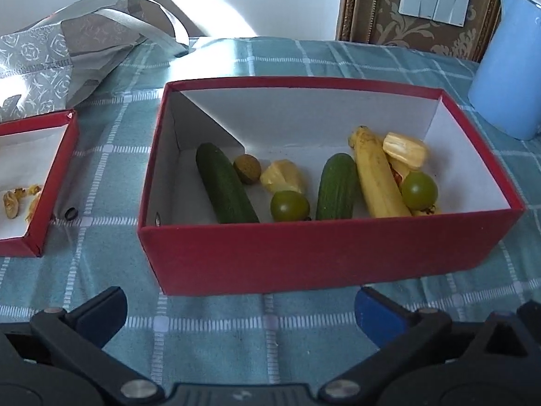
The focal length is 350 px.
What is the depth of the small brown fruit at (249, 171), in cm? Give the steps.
Actual size ≈ 3.2 cm
Opposite edges: (241, 155), (256, 183)
Size in pixels = sqrt((256 - 241)^2 + (183 - 155)^2) = 32 px
Depth = focal length * actual size / size in pixels = 350 * 3.2 / 32 = 35.0 cm
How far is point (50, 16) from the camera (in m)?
0.505
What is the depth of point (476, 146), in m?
0.283
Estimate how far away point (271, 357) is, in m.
0.249
